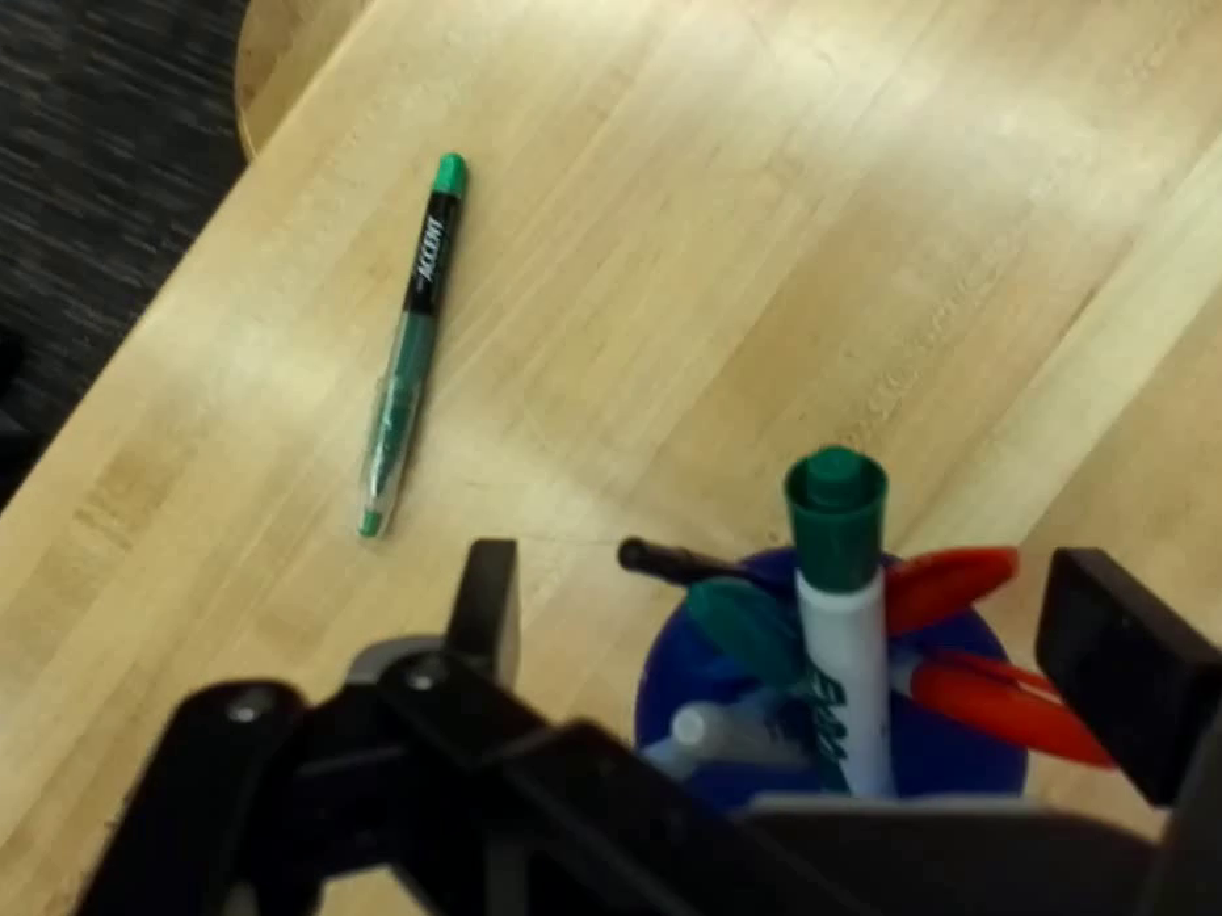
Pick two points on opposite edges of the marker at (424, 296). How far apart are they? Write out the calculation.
Physical size ≈ 13.4 cm
Endpoints: (364, 536), (460, 158)
Size in the image = √((460 - 364)² + (536 - 158)²) = 390 px
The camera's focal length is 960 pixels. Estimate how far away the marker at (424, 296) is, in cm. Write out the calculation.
Distance from the camera = focal length × physical size / size in the image = 960 × 13.4 / 390 = 33.0 cm
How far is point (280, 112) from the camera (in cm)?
73.6
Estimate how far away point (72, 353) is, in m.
1.600
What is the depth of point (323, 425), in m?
0.342
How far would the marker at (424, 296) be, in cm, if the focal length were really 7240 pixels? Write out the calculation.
Distance from the camera = focal length × physical size / size in the image = 7240 × 13.4 / 390 = 248.8 cm
